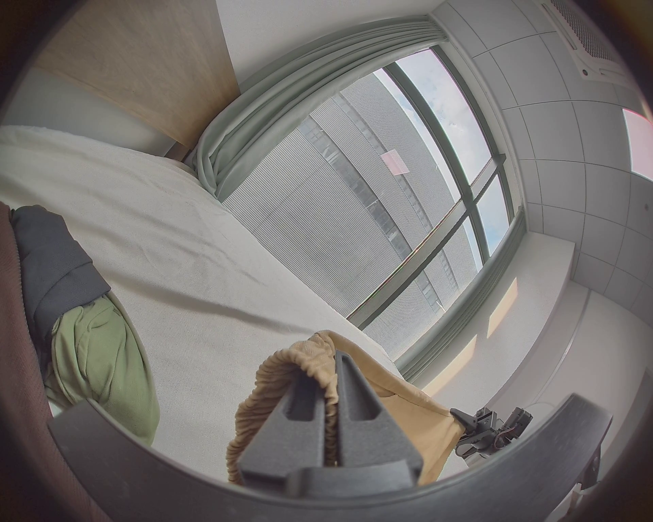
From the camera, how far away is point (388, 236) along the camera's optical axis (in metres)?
1.328

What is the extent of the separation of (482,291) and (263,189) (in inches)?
91.92

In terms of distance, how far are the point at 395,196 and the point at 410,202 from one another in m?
0.163

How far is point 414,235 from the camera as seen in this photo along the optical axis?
4.584 ft

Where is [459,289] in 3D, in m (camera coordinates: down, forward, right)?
(0.308, 1.644, 1.464)

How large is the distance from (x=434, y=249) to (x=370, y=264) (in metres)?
0.563

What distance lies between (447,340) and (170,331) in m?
2.169

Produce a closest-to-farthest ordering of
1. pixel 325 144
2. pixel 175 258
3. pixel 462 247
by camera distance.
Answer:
1. pixel 175 258
2. pixel 325 144
3. pixel 462 247

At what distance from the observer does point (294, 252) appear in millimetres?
1161

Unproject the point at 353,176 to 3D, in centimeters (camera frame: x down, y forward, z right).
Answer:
(-57.8, 112.0, 18.6)

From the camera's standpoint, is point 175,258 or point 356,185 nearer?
point 175,258

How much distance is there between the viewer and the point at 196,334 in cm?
21.3

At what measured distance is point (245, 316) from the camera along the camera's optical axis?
34.8cm

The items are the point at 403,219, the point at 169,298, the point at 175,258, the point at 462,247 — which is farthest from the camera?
the point at 462,247

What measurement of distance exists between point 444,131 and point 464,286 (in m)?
1.607

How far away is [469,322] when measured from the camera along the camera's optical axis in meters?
1.634

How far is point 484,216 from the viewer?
1.520m

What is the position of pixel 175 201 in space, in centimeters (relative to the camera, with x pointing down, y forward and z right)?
(-18.2, 41.8, -45.5)

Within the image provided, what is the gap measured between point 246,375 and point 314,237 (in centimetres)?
100.0

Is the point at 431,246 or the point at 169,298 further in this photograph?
the point at 431,246

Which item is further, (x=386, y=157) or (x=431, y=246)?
(x=431, y=246)

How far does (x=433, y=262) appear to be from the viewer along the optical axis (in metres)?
1.401

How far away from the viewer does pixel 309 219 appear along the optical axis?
1.127 meters
